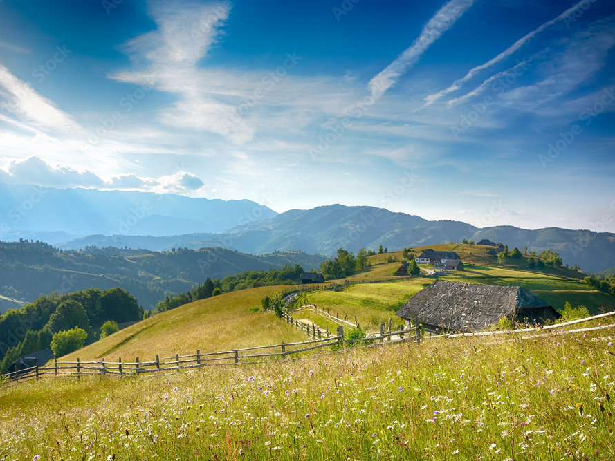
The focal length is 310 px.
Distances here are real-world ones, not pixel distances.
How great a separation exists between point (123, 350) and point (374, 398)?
5563 centimetres

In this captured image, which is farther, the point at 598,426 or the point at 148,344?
the point at 148,344

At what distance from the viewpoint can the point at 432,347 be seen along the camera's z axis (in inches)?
326

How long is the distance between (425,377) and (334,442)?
8.99ft

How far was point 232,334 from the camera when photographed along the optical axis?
1603 inches

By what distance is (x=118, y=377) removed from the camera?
912 inches

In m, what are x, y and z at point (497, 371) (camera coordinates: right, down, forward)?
(3.14, 2.37, 5.27)

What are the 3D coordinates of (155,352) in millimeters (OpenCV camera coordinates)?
(-18974, 15389, 38626)

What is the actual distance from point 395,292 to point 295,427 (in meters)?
65.1

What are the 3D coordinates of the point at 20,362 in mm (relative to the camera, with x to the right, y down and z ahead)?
(-65005, 30321, 69535)

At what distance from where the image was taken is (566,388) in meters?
3.94

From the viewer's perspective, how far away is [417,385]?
5.47m

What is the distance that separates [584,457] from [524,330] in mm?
6457

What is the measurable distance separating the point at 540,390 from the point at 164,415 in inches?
252

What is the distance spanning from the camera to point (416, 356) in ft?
24.8

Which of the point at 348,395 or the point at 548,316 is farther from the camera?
the point at 548,316

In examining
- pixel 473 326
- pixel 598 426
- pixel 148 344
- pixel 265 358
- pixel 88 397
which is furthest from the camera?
pixel 148 344

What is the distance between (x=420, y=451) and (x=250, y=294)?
71.7 metres

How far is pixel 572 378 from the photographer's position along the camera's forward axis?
4400mm

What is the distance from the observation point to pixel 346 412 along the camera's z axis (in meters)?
4.39

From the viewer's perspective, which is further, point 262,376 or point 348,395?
point 262,376

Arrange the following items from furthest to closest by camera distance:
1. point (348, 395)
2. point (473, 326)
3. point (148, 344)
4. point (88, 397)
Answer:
1. point (148, 344)
2. point (473, 326)
3. point (88, 397)
4. point (348, 395)

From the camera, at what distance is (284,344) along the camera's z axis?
1783 centimetres
